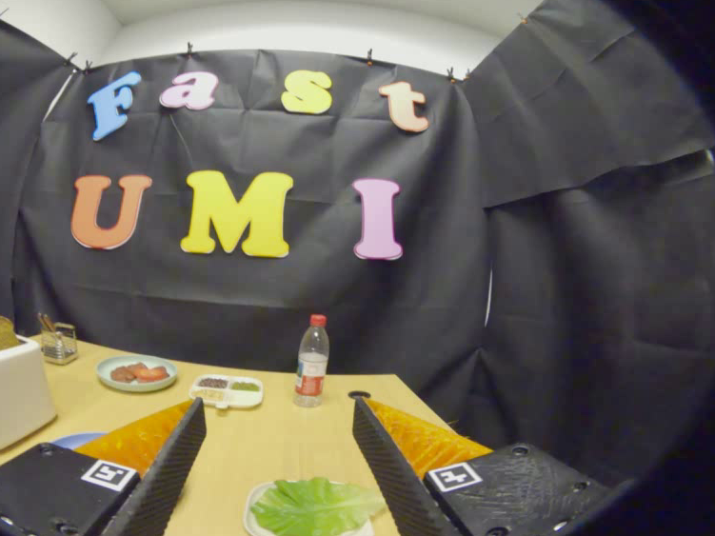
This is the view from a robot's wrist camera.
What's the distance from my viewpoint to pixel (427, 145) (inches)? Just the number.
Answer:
41.1
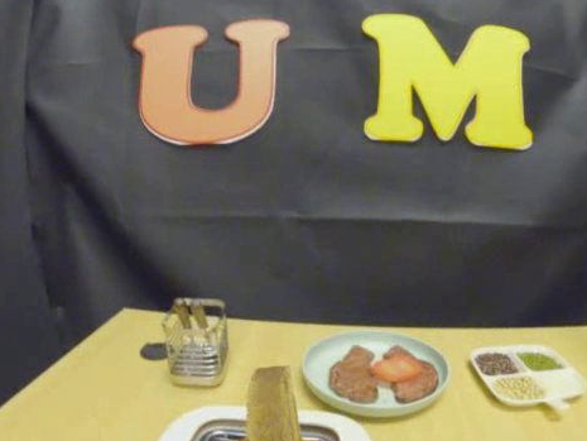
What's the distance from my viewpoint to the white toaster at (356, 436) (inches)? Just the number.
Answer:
7.6
